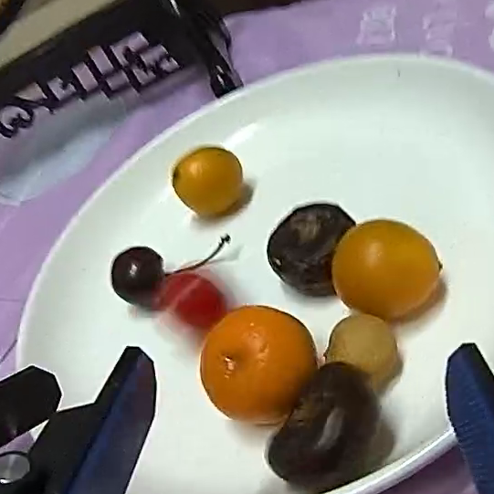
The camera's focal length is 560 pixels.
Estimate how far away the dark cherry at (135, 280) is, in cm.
26.1
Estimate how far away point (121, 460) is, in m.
0.094
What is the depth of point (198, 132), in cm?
33.1
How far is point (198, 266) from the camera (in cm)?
27.5
